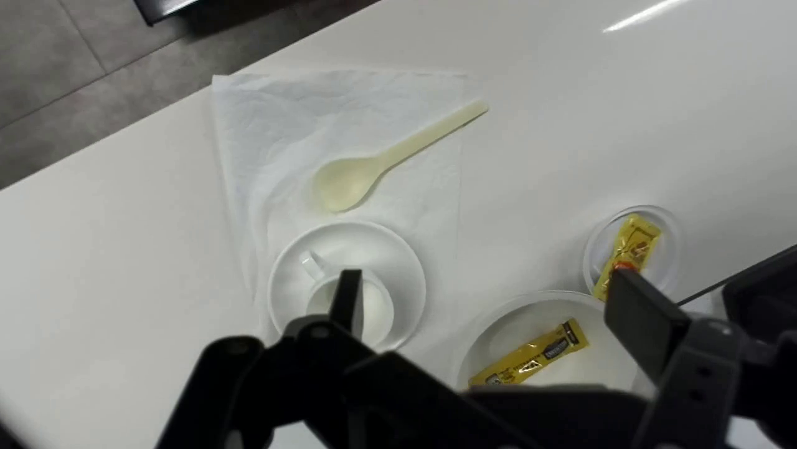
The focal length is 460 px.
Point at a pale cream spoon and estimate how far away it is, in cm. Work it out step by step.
Pixel: (380, 163)
Edge pixels: (312, 199), (485, 113)
Span in the image = √((485 - 312)² + (199 - 113)²) = 193 px
Physical span ≈ 14.6 cm
Distance = focal length · physical span / span in the image = 460 · 14.6 / 193 = 34.8 cm
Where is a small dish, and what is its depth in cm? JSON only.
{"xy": [672, 243], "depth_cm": 39.5}
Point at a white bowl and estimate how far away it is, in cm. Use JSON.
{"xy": [497, 337], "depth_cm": 40.0}
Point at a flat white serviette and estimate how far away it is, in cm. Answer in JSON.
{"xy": [280, 119], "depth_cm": 32.7}
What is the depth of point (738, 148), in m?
0.38
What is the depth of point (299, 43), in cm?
31.3
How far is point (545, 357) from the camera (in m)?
0.40
